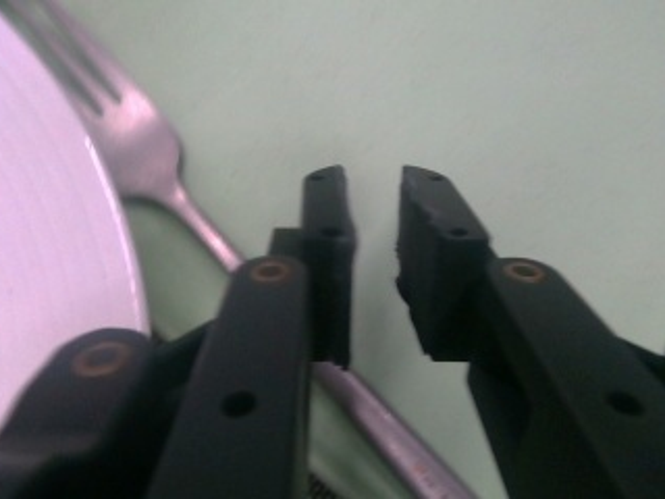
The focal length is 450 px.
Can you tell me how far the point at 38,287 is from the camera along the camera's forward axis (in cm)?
8.8

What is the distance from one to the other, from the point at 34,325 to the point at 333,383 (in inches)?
2.77

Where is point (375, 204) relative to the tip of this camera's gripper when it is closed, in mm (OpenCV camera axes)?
(5, -8, 24)

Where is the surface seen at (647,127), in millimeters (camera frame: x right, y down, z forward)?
(108, -42, 151)

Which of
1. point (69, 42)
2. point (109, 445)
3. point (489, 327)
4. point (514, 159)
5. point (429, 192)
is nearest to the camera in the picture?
point (109, 445)

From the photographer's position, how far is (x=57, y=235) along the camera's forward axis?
0.288ft

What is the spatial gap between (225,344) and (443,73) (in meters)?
0.11

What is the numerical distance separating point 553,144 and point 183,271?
0.12 m

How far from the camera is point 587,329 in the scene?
0.206 ft

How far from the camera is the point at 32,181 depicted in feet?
0.29

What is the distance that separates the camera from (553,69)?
5.77 inches

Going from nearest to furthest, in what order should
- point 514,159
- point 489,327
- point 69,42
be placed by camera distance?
point 489,327, point 69,42, point 514,159

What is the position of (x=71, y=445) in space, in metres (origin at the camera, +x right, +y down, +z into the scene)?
(-0.028, 0.021, 0.048)

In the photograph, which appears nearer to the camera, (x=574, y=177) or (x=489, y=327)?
(x=489, y=327)

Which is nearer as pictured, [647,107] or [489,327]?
[489,327]

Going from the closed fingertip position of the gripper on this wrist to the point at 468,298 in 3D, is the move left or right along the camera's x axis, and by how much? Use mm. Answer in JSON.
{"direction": "right", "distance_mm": 18}

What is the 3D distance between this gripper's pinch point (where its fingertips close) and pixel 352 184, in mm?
27

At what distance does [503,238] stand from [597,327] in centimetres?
7.7

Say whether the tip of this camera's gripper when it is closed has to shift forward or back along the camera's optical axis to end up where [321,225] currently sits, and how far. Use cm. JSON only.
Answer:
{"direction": "back", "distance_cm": 2.1}

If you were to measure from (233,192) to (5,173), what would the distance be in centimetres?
5.1

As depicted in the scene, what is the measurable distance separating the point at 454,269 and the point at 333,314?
0.02 metres

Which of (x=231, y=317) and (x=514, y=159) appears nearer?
(x=231, y=317)

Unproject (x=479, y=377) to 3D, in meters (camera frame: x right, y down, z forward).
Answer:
(0.026, 0.023, 0.079)

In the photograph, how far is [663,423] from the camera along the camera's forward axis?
0.05 metres

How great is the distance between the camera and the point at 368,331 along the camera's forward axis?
0.13m

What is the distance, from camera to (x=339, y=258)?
83 mm

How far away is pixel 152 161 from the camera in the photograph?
12.0 centimetres
